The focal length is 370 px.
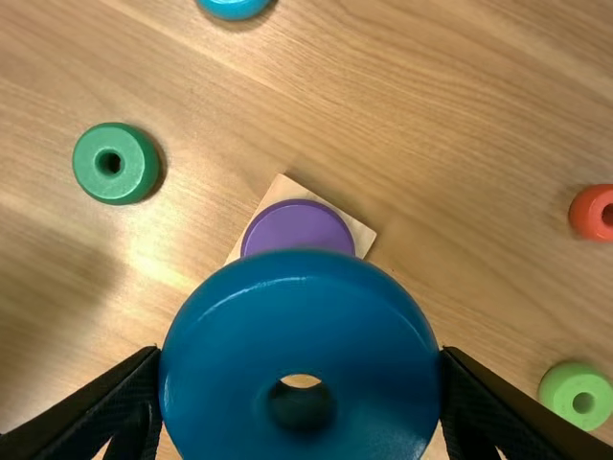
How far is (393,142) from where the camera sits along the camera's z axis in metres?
0.278

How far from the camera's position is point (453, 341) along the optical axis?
0.974ft

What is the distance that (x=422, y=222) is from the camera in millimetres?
285

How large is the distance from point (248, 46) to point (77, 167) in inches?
5.83

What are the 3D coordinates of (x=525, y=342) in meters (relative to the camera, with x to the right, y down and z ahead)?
(0.182, 0.090, 0.299)

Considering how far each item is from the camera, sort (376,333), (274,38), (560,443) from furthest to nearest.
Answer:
(274,38)
(376,333)
(560,443)

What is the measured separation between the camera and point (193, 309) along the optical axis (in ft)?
0.263

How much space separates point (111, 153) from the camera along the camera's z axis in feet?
0.856

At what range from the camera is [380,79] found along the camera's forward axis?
27.2cm

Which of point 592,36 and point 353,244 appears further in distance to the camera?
point 592,36

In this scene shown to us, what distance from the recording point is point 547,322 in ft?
0.974

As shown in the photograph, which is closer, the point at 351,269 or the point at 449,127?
the point at 351,269

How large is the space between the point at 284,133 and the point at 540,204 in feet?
0.670

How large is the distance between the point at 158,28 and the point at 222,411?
27.5 cm

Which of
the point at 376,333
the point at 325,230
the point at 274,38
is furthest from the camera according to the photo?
the point at 274,38

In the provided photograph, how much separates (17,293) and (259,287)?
298mm

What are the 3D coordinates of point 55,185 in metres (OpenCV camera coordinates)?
(-0.184, -0.035, 0.276)

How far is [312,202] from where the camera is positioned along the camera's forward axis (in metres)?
0.247

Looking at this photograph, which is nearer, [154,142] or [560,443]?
[560,443]

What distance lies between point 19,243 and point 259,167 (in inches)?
7.56

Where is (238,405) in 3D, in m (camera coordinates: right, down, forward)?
(-0.014, 0.038, 0.081)

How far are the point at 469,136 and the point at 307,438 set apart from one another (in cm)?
26.0

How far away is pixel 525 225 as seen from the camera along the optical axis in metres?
0.287
